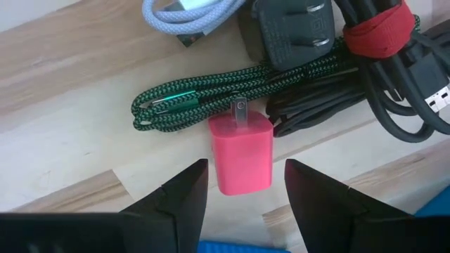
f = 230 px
The physical length of the pink charger seen at [241, 129] comes to roughly 53 millimeters.
The width across the pink charger seen at [241, 129] works out to 32 millimeters.
Relative to the camera, the pink charger seen at [241, 129] sits at a depth of 121 millimeters.
